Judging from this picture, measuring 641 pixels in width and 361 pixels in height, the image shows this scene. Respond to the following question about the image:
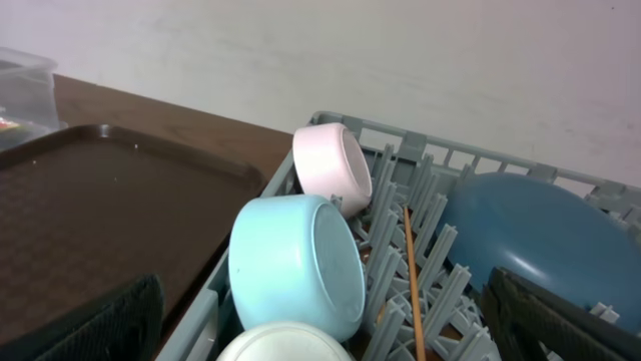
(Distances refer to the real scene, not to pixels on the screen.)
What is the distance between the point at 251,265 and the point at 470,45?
1.653ft

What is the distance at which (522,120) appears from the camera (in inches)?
21.56

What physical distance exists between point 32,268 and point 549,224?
1.527 ft

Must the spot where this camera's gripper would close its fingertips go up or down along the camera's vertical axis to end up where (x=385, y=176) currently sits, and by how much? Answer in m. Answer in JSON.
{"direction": "up", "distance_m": 0.038}

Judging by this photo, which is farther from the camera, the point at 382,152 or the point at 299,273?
the point at 382,152

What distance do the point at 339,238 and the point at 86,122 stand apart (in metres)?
0.500

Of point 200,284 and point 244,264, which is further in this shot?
point 200,284

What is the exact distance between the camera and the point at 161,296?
0.318 ft

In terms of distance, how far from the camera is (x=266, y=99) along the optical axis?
61.5 cm

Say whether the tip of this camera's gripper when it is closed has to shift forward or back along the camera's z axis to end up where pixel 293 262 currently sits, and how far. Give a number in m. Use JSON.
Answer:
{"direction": "forward", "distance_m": 0.088}

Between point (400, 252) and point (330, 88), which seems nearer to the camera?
point (400, 252)

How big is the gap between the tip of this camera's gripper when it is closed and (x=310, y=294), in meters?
0.089

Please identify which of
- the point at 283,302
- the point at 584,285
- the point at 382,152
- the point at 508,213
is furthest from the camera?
the point at 382,152

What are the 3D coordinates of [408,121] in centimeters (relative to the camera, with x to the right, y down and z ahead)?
(16.3, -10.3, 58.4)

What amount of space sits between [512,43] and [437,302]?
1.449ft

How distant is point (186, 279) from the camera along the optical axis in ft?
0.970

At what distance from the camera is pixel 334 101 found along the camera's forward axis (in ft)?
1.945

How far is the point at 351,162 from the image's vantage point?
33.4 centimetres

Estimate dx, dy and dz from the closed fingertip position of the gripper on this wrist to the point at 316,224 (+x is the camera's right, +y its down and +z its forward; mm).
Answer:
(0, -7, 110)

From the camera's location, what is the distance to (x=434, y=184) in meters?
0.436

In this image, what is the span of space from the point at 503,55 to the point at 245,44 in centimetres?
42.9

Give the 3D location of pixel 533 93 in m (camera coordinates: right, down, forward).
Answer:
(0.353, -0.139, 0.527)

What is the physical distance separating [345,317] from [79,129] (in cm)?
48.5

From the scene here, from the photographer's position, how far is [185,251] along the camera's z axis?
324 mm

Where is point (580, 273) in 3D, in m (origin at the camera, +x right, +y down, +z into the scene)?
(0.214, 0.076, 0.261)

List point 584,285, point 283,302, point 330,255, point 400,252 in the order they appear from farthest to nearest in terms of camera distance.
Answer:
1. point 400,252
2. point 584,285
3. point 330,255
4. point 283,302

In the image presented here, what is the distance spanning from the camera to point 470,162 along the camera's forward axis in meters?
0.525
